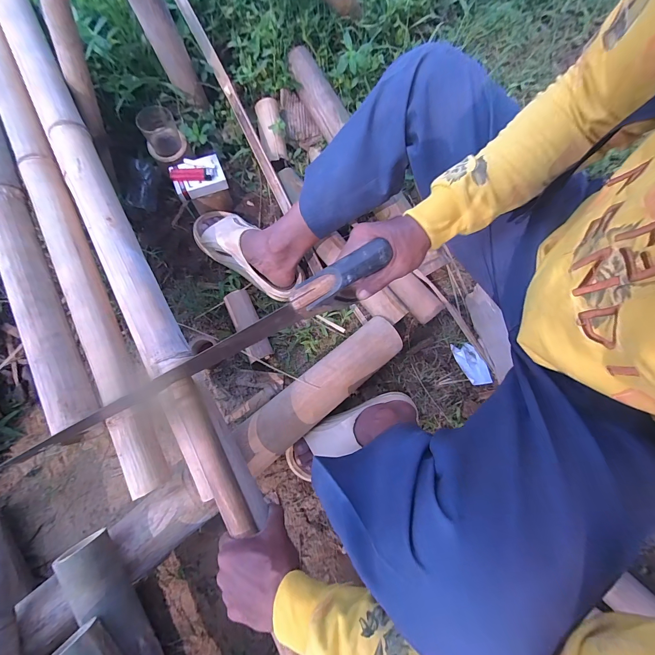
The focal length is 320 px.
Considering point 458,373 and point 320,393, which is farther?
point 458,373

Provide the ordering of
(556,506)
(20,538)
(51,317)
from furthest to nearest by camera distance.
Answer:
1. (20,538)
2. (51,317)
3. (556,506)

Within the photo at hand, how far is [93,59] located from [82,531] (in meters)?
0.88

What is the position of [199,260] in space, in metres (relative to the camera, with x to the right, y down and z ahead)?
(-0.292, -0.154, 0.730)

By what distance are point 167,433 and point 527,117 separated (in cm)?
75.3

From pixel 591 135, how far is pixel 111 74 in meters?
0.82

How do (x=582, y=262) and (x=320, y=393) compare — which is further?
(x=320, y=393)

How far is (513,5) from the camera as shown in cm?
80.4

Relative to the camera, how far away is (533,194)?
0.36 meters

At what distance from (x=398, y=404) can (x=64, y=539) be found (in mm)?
659

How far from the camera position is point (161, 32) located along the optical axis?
0.58 meters

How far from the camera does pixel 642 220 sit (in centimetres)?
20.3

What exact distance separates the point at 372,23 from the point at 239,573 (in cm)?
104.4

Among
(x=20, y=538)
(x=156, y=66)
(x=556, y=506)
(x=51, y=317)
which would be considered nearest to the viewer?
(x=556, y=506)

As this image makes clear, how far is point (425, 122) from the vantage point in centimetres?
43.1

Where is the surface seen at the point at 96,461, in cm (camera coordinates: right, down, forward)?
(-45.1, 26.3, 62.3)

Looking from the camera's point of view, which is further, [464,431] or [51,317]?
[51,317]

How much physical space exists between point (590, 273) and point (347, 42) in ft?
2.35

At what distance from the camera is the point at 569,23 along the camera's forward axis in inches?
32.50

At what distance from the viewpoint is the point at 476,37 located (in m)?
0.80

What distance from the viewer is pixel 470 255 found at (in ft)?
1.63

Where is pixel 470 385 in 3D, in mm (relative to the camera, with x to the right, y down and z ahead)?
(305, 124, 679)

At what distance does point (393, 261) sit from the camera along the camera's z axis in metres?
0.35
